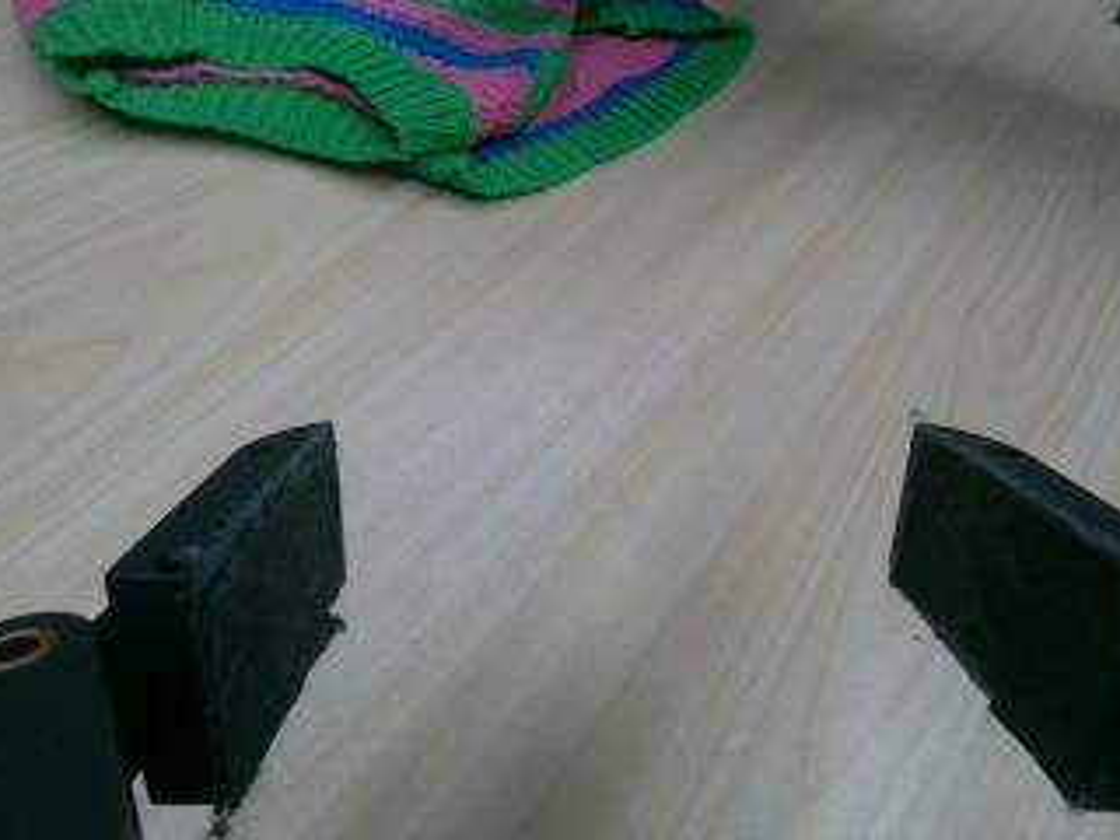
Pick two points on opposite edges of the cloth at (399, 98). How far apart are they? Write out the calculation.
Physical size ~ 18.6 cm
Edge pixels: (96, 98), (705, 98)
Size in the image = 705 - 96 = 609 px
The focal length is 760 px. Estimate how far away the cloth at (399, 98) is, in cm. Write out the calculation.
Depth = focal length * physical size / size in the image = 760 * 18.6 / 609 = 23.2 cm
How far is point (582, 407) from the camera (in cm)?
17.8
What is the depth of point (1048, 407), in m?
0.199
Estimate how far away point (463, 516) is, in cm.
15.8
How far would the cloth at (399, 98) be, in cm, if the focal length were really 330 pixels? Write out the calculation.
Depth = focal length * physical size / size in the image = 330 * 18.6 / 609 = 10.1 cm
